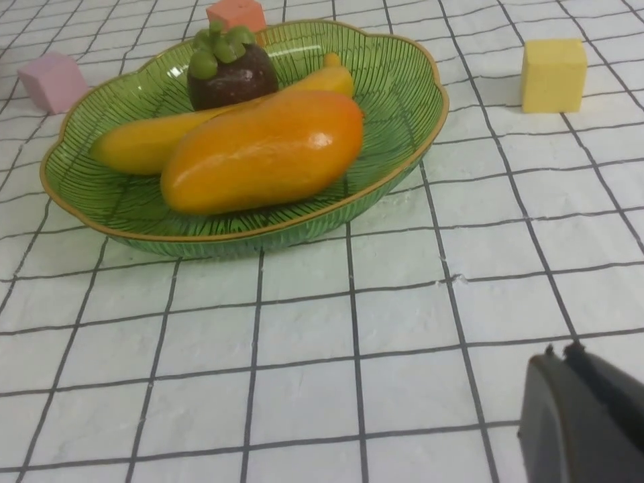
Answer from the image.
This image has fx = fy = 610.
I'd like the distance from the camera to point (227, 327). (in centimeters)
30.0 cm
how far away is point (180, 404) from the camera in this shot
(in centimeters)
27.0 cm
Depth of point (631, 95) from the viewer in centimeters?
39.8 cm
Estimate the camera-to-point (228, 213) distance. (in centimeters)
36.6 cm
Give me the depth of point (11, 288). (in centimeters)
34.7 cm
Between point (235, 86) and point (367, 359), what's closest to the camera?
point (367, 359)
